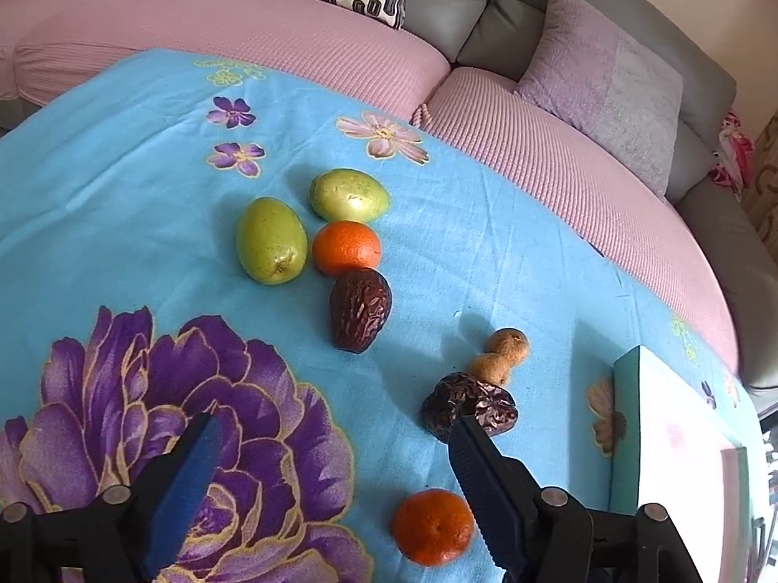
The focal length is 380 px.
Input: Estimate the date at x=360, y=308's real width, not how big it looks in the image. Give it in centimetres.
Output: Roughly 3.1cm
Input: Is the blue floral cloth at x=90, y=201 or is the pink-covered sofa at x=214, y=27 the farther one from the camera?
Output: The pink-covered sofa
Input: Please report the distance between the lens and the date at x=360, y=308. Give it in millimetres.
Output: Roughly 187mm
